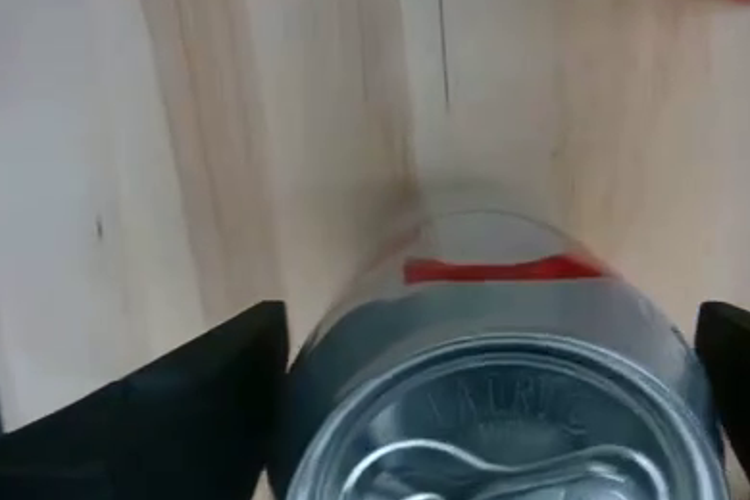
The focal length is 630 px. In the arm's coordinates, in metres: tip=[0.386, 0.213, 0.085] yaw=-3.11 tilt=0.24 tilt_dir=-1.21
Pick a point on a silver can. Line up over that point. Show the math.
Silver can: pixel (502, 452)
Where the gripper would land: (512, 334)
Error right in the picture ~ -0.002 m
Error up in the picture ~ -0.003 m
Picture right, in the arm's axes = (cos(yaw), sin(yaw)) = (cos(-3.11), sin(-3.11)) = (-1.000, -0.032)
Picture up, in the arm's axes = (-sin(yaw), cos(yaw)) = (0.032, -1.000)
Move = error right * picture right + error up * picture up = -0.002 * (-1.000, -0.032) + (-0.003) * (0.032, -1.000) = (0.002, 0.003) m
New position = tip + move = (0.386, 0.213) + (0.002, 0.003) = (0.388, 0.216) m
Distance to move = sqrt(0.002**2 + 0.003**2) = 0.004 m
Already lined up (within 0.02 m)? 0.004 < 0.02, so yes
